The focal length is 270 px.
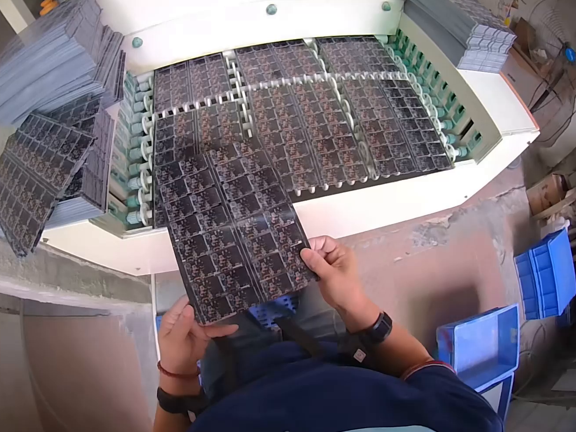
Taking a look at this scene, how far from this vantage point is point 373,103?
48.6cm

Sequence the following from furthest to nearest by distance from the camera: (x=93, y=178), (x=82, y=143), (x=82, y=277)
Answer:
(x=82, y=277)
(x=93, y=178)
(x=82, y=143)

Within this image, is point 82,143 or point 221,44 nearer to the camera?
point 82,143

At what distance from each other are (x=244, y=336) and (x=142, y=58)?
0.671m

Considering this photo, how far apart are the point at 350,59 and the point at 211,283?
1.794ft

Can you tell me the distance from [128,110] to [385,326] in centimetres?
63.8

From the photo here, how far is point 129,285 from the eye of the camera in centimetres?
102.6

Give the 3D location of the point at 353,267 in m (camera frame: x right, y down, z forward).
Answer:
(0.091, 0.070, 0.359)

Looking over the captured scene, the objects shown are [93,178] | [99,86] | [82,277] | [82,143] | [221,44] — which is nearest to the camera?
[82,143]

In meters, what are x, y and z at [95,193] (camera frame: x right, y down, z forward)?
(-0.244, -0.027, 0.279)

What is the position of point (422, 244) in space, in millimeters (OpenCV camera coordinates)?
(748, 159, 1350)

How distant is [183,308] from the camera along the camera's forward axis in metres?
0.321

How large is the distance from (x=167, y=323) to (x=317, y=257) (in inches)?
8.69

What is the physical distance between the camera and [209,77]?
507 mm

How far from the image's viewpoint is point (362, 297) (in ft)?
1.140

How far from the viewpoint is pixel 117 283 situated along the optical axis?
92.6 centimetres

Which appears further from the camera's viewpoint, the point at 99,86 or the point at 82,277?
the point at 82,277

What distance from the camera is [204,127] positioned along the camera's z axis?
0.459 metres

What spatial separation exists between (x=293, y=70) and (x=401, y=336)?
1.768 ft

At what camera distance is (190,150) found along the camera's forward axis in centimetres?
44.3

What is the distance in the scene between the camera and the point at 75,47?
0.232 m

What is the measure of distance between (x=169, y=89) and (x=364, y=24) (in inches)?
20.17

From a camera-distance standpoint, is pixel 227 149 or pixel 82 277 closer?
pixel 227 149
